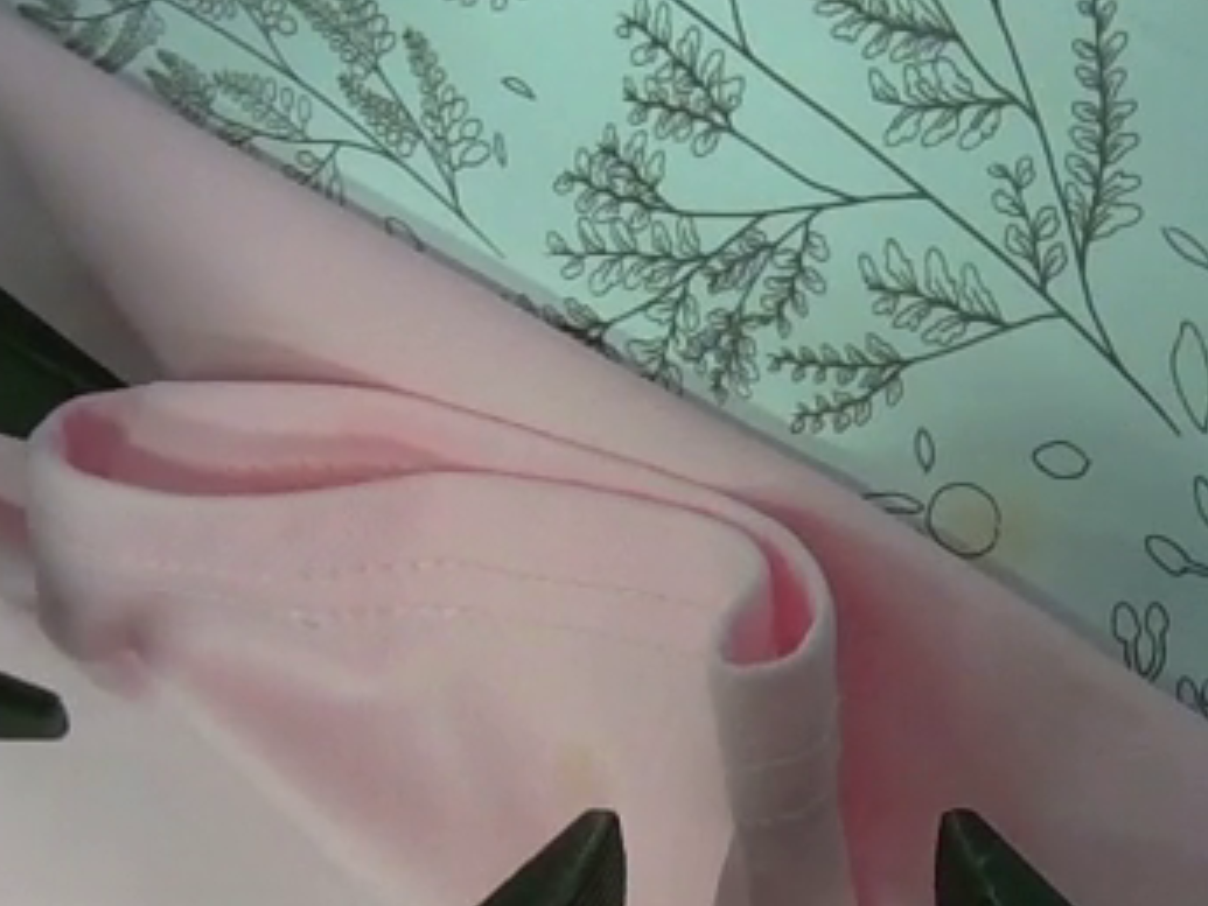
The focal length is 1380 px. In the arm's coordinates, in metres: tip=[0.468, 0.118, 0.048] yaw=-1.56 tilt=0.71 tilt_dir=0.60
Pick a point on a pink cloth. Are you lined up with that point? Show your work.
Pink cloth: pixel (386, 592)
Spot straight below the gripper: (833, 790)
Offset right in the picture ~ -0.070 m
Offset up in the picture ~ 0.016 m
Picture right, in the arm's axes = (cos(yaw), sin(yaw)) = (cos(-1.56), sin(-1.56)) = (0.011, -1.000)
Picture up, in the arm's axes = (-sin(yaw), cos(yaw)) = (1.000, 0.011)
Move = offset right * picture right + offset up * picture up = -0.070 * (0.011, -1.000) + 0.016 * (1.000, 0.011) = (0.015, 0.070) m
New position = tip + move = (0.468, 0.118) + (0.015, 0.070) = (0.483, 0.188) m
Distance to move = sqrt(0.015**2 + 0.070**2) = 0.072 m
Lined up (within 0.02 m)? 0.072 >= 0.02, so no
